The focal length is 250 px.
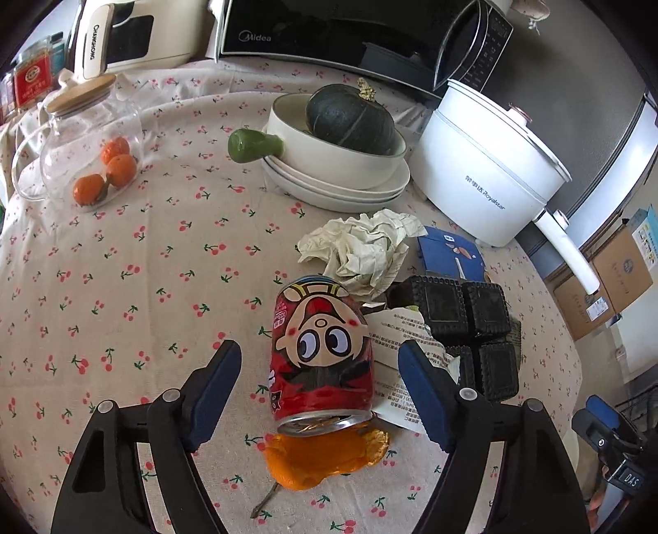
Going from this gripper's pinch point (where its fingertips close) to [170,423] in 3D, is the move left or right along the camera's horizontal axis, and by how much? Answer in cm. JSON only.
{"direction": "left", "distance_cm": 4.3}

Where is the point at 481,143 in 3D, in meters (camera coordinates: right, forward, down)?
(0.188, 0.221, -0.157)

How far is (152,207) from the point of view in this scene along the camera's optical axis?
0.649 ft

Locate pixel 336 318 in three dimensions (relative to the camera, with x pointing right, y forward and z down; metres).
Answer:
(0.008, 0.128, 0.021)

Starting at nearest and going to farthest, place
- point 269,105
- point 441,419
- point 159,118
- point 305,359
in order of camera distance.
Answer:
point 441,419 → point 305,359 → point 159,118 → point 269,105

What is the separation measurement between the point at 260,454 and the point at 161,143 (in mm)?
358

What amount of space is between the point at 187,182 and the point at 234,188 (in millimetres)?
54

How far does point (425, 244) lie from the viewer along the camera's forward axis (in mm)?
237

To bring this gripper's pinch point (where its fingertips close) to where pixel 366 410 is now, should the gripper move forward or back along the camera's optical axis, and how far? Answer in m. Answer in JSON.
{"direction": "back", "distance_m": 0.028}

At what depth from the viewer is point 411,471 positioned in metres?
0.134

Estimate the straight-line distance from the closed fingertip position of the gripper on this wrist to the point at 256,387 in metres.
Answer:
0.057

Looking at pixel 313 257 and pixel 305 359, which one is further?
pixel 313 257

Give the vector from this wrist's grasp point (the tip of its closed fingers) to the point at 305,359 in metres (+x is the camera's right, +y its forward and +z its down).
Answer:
(-0.007, -0.019, 0.003)

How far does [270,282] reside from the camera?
191 mm

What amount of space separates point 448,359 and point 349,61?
0.371m

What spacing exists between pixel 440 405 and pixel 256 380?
0.387 feet

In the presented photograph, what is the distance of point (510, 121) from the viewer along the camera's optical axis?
0.587 ft

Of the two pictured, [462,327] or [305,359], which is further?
[462,327]

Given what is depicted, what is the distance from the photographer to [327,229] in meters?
0.211

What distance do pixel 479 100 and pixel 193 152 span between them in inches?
13.77

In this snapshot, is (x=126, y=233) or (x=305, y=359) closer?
(x=305, y=359)

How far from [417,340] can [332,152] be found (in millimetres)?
159

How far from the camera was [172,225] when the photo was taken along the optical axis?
19.4 cm

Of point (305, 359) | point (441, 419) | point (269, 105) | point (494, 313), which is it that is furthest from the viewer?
point (269, 105)

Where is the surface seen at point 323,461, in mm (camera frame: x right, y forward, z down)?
(1, 117, 106)

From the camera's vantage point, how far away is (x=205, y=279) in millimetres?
177

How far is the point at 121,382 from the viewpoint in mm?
117
